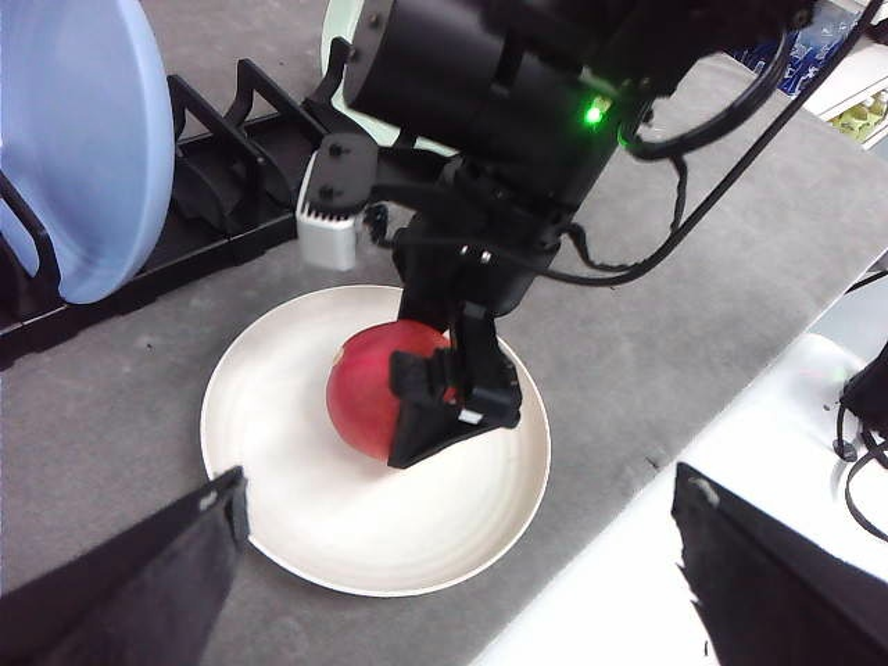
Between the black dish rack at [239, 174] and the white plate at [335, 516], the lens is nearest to the white plate.
